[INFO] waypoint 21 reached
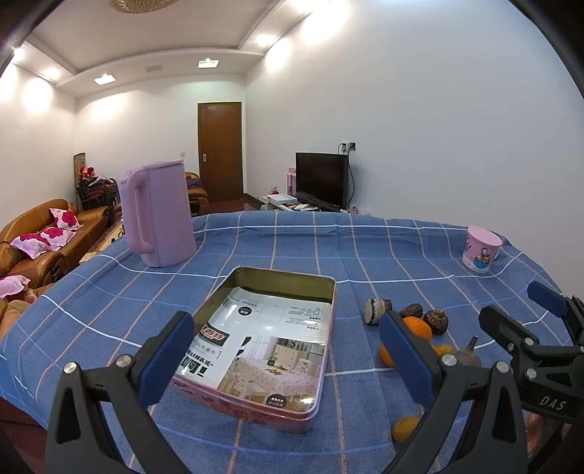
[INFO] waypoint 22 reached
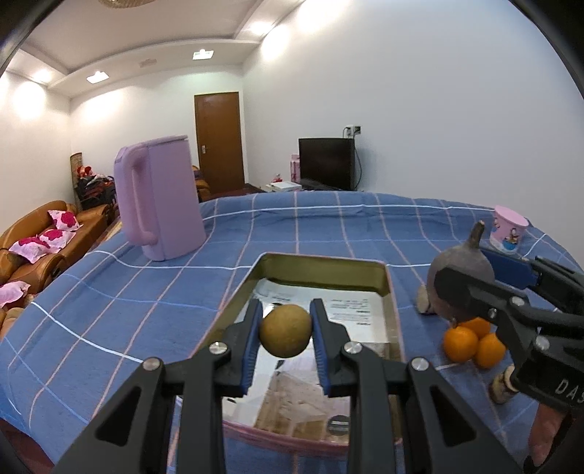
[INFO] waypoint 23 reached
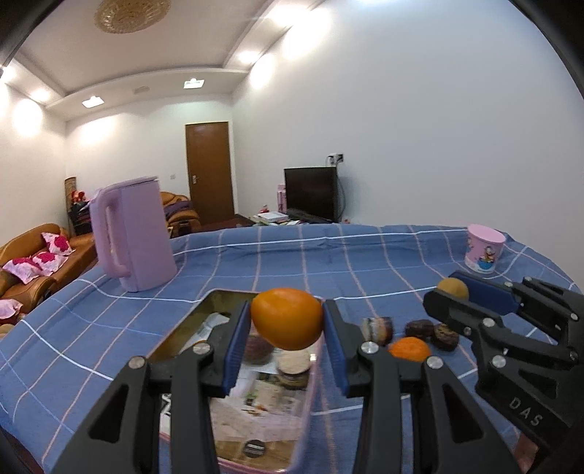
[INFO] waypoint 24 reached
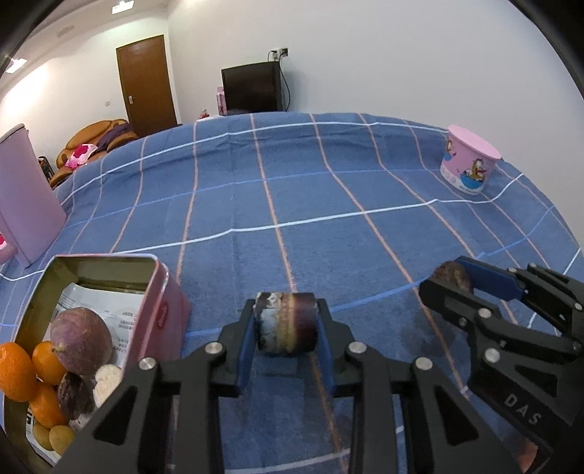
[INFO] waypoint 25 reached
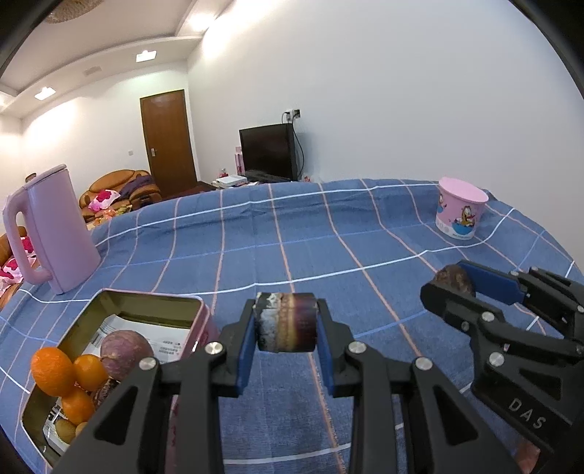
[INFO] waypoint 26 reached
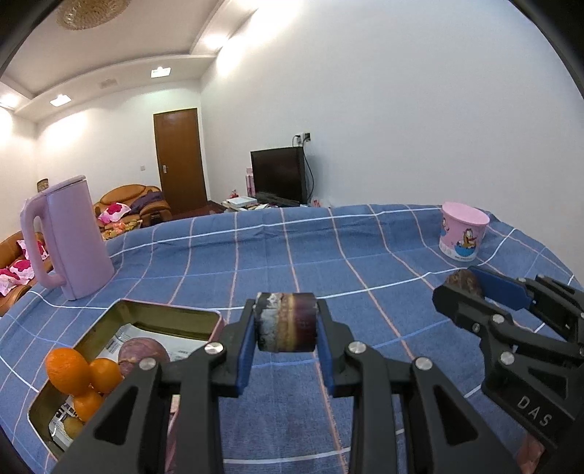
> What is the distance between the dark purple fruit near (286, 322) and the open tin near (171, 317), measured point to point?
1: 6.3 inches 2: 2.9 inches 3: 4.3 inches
1
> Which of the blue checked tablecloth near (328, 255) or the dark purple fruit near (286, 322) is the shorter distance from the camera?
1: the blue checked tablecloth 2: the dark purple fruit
2
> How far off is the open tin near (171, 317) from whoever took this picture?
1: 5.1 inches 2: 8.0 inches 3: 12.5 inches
2
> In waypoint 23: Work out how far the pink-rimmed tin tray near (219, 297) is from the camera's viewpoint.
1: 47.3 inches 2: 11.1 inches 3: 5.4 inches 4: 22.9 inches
2
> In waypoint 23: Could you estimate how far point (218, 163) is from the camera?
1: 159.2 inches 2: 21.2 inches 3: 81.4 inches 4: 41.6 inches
1
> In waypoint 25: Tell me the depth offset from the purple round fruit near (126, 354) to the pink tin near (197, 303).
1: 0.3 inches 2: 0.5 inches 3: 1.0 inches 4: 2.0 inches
4
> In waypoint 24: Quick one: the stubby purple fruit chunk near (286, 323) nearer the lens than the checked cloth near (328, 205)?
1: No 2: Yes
2
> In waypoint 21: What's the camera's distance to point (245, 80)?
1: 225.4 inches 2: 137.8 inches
2
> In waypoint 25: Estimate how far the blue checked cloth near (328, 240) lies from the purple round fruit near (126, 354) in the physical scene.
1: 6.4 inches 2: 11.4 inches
2
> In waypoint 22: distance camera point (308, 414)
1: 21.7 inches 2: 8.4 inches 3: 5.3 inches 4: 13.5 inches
3
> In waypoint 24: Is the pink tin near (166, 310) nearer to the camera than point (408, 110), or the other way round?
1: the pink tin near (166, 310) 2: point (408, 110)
1
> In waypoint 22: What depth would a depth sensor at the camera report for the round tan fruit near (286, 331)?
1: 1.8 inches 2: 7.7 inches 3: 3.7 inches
3
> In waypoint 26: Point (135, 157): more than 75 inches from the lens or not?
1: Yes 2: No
1
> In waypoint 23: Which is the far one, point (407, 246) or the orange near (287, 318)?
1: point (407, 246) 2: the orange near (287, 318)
1
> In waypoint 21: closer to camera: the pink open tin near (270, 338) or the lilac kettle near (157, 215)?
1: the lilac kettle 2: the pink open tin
2
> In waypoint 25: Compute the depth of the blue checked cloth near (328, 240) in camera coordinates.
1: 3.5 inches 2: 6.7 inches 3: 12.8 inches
3
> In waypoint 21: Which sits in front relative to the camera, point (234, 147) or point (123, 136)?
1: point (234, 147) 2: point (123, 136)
2
